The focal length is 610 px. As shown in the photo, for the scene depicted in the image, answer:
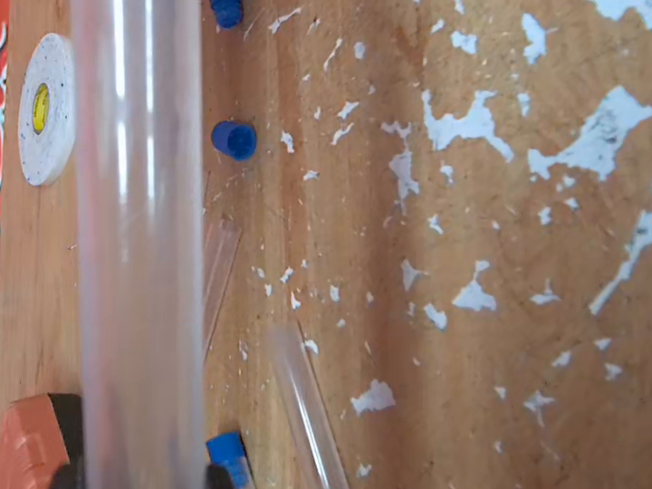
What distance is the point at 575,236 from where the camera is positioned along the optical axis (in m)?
0.190

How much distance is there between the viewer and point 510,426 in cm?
20.4

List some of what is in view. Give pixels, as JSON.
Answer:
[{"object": "clear test tube", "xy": [133, 117]}]

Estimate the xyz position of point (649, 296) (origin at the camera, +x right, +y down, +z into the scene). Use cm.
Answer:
(7.5, 1.0, 17.9)

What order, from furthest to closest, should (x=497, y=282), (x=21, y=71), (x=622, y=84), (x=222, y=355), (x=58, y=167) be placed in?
(x=21, y=71)
(x=58, y=167)
(x=222, y=355)
(x=497, y=282)
(x=622, y=84)

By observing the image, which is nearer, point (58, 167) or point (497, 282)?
point (497, 282)

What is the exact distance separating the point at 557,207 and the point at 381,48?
0.268 feet

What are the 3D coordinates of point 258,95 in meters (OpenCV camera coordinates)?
(-0.032, -0.066, 0.282)

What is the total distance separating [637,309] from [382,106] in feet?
0.318

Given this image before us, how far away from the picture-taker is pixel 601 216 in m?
0.186

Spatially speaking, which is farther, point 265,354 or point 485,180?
point 265,354

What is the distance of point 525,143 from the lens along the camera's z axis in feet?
0.651

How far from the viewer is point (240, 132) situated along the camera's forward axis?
0.918ft

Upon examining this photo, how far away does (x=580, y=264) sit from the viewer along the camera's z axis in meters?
0.190

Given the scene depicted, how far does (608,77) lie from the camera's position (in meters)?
0.183

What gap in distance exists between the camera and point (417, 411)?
0.226 metres

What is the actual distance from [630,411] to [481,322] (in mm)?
41

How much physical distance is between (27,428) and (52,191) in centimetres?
18.7
